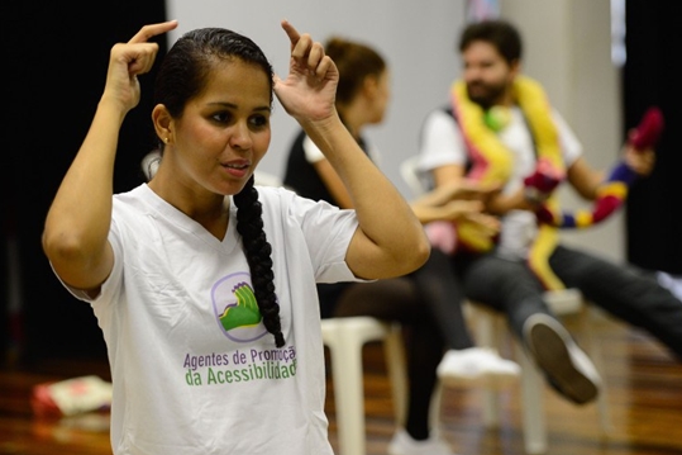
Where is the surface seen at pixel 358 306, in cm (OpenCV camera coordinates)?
(4, 18, 482)

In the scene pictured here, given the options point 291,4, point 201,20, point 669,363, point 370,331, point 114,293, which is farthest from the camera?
point 669,363

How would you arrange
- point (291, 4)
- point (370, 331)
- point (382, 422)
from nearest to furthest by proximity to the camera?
point (291, 4) < point (370, 331) < point (382, 422)

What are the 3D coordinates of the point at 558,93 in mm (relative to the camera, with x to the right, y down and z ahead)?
(870, -536, 8457)

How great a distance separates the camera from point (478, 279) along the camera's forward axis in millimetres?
5218

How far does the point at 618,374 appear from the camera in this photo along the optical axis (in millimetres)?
7131

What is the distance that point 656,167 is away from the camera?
9.32 metres

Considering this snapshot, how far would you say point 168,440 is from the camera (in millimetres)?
2213

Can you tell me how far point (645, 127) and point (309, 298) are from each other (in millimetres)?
3158

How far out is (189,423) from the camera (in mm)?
2209

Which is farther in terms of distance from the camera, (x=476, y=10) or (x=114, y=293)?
(x=476, y=10)

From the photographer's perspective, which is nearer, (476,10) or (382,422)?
(382,422)

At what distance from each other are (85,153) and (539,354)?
2688 mm

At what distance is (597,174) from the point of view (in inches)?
235

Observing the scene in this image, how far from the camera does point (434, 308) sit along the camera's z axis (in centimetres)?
483

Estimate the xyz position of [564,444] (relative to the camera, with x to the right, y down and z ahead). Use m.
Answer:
(0.58, 0.56, 5.48)

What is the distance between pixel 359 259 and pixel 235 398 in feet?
0.84

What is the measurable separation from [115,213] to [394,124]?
19.7 ft

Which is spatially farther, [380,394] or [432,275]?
[380,394]

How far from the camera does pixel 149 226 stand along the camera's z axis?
90.4 inches

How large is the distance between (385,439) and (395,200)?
3.37 meters

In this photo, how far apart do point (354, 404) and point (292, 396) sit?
2.34 m

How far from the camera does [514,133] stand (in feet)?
18.5
